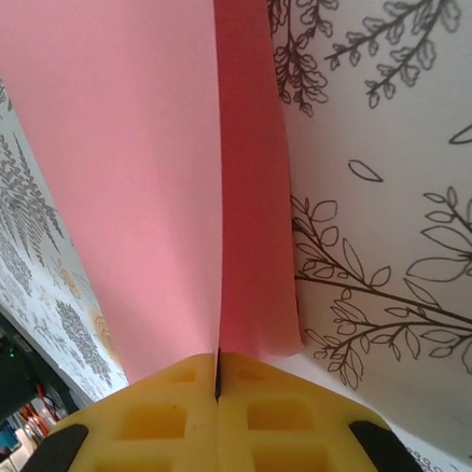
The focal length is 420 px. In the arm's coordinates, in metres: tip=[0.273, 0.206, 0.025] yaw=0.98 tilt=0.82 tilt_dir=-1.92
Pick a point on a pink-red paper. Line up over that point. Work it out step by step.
Pink-red paper: pixel (134, 57)
Where the gripper would land: (246, 348)
Offset right in the image ≈ -0.034 m
Offset up in the image ≈ 0.060 m
Image right, in the arm's axes = (cos(yaw), sin(yaw)) = (cos(0.98), sin(0.98)) = (0.557, 0.830)
Image up, in the arm's axes = (-sin(yaw), cos(yaw)) = (-0.830, 0.557)
Move = offset right × image right + offset up × image up = -0.034 × (0.557, 0.830) + 0.060 × (-0.830, 0.557) = (-0.069, 0.005) m
Target = tip + move = (0.273, 0.206) + (-0.069, 0.005) = (0.204, 0.211) m
Distance to move = √((-0.069)² + 0.005²) = 0.069 m
Lined up before moving (within 0.02 m)? 0.069 ≥ 0.02, so no
